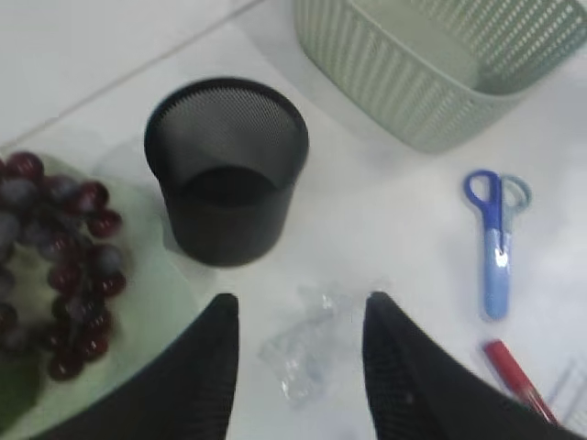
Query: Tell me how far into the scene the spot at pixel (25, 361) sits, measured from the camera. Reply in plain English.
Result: The depth is 0.234 metres.
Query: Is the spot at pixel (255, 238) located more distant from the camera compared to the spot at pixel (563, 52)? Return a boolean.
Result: False
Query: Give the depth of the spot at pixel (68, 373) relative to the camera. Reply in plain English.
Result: About 0.253 metres.
